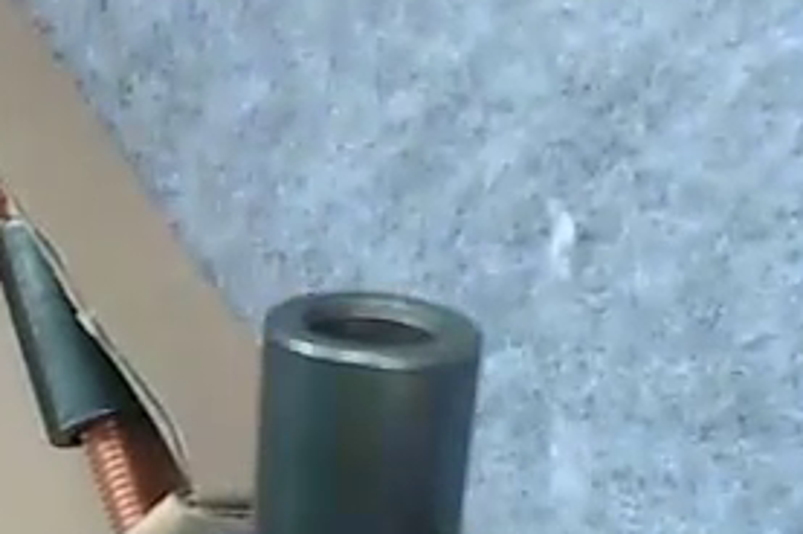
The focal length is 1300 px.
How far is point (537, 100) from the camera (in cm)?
19.1
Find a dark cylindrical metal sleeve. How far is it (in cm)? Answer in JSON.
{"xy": [366, 372], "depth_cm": 10.3}
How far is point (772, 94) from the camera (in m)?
0.180
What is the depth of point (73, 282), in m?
0.162
